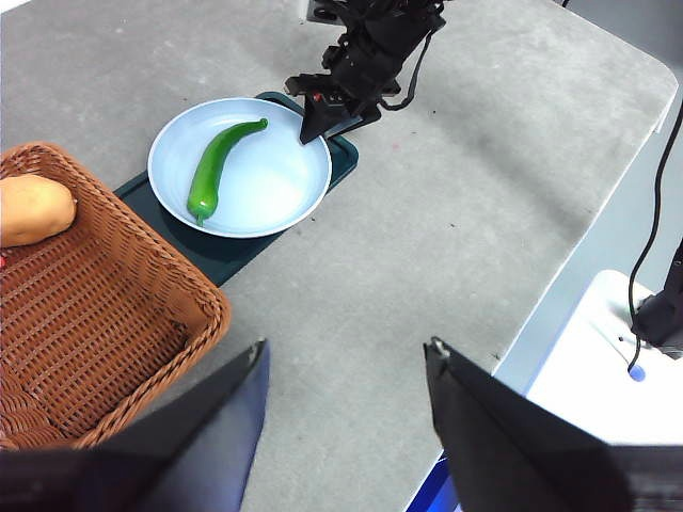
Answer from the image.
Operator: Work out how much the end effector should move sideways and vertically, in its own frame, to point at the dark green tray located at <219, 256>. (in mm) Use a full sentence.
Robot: In gripper coordinates, pointing the fingers straight at the dark green tray located at <219, 256> calls for a shift of 139 mm to the left and 109 mm down.
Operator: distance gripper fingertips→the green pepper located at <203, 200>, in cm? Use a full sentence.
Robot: Measured at the fingertips, my distance to the green pepper located at <203, 200> is 42.5 cm.
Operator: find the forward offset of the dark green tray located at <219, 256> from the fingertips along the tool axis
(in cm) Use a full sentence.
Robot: The dark green tray located at <219, 256> lies ahead of the gripper tips, along the gripper axis, by 36.9 cm.
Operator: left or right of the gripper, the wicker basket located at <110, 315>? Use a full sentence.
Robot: Relative to the end effector, the wicker basket located at <110, 315> falls on the left.
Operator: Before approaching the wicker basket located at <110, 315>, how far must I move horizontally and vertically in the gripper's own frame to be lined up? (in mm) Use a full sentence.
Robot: The alignment correction needed for the wicker basket located at <110, 315> in the gripper frame is 226 mm to the left and 141 mm down.
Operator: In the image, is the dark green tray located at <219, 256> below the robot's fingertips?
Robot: No.
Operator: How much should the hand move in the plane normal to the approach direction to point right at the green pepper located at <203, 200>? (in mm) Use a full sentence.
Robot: The in-plane displacement from the gripper axis to the green pepper located at <203, 200> amounts to 156 mm to the left and 53 mm down.
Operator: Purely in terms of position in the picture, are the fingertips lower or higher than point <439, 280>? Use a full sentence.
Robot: The fingertips are lower in the picture.
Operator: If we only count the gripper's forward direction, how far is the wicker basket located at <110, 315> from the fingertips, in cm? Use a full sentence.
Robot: In the gripper's forward direction, the gap from the tips to the wicker basket located at <110, 315> measures 29.7 cm.
